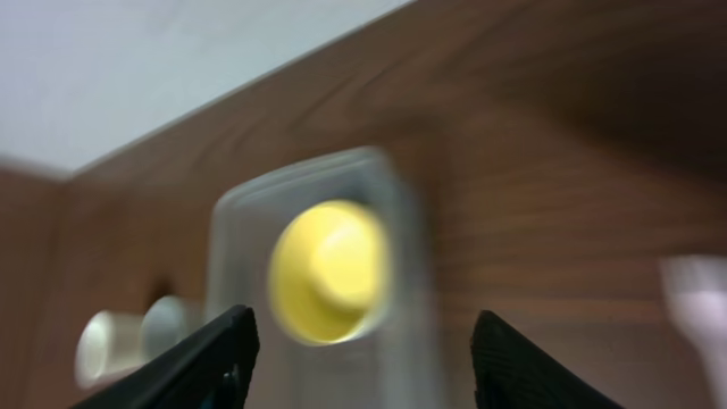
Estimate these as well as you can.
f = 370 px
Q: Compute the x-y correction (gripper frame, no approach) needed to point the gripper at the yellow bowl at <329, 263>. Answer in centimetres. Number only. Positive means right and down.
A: -3.0, 12.5
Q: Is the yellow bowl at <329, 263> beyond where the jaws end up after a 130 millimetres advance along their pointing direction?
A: yes
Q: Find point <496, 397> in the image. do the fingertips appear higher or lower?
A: higher
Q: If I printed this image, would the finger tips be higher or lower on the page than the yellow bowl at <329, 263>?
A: lower
